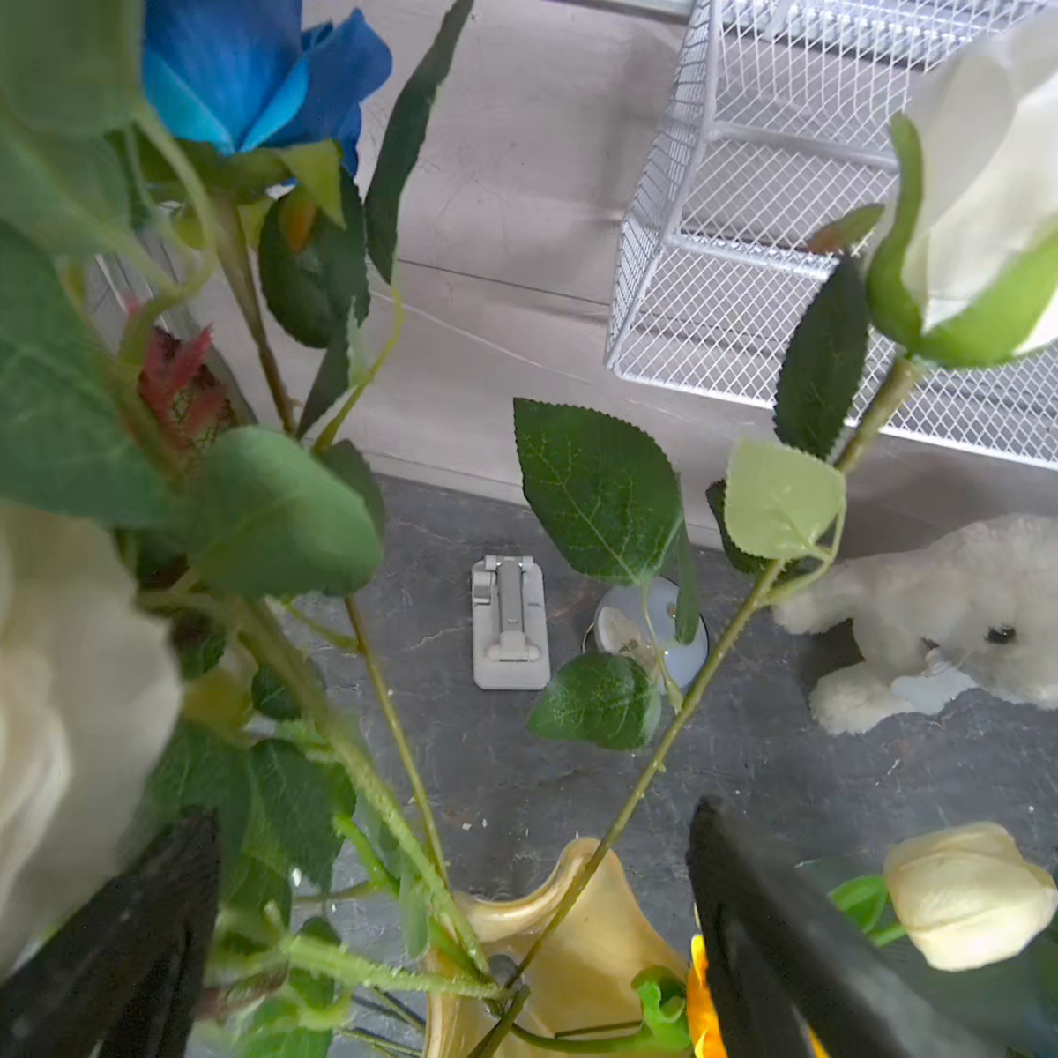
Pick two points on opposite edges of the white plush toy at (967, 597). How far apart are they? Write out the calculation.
Actual size ≈ 10.3 cm
Edges: (948, 534), (997, 696)
Apparent size = √((997 - 948)² + (696 - 534)²) = 169 px
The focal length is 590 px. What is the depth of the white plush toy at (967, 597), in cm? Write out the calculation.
Depth = focal length · actual size / apparent size = 590 · 10.3 / 169 = 36.0 cm
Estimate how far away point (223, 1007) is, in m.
0.130
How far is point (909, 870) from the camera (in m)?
0.197
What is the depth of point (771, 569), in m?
0.159
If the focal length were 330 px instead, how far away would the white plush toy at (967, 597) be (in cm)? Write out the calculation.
Depth = focal length · actual size / apparent size = 330 · 10.3 / 169 = 20.1 cm
